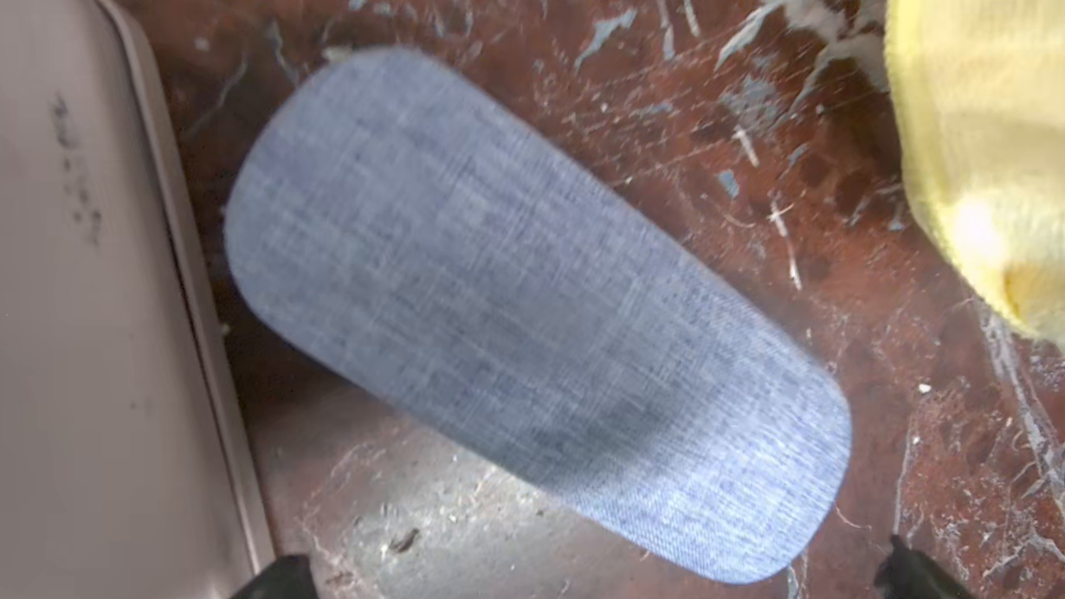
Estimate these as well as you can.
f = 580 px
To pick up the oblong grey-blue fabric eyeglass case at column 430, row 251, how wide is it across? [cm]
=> 5.8
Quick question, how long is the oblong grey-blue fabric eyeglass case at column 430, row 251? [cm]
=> 15.3
